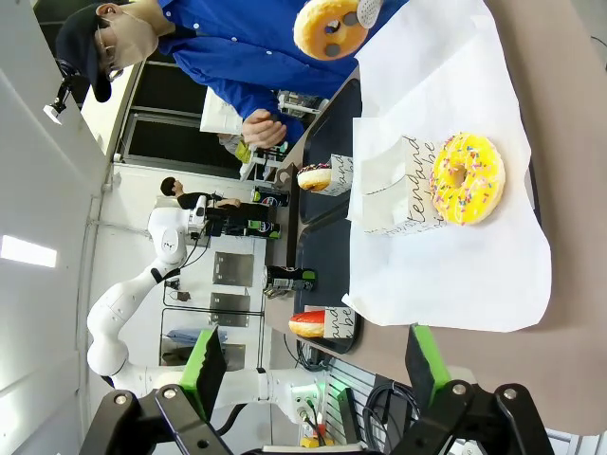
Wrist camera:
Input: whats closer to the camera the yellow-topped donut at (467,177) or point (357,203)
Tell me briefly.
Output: The yellow-topped donut at (467,177), I think.
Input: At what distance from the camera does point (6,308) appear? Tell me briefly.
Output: Close to 160.5 centimeters.
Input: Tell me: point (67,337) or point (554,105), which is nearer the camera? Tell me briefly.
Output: Going with point (554,105).
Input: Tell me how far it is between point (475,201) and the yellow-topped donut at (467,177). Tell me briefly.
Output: Roughly 2.6 centimeters in a straight line.
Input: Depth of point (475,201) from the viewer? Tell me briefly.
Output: I'd say 27.2 centimeters.
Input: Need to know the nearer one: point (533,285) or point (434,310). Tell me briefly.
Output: I'd say point (533,285).
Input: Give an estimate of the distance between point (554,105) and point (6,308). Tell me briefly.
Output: Roughly 256.3 centimeters.
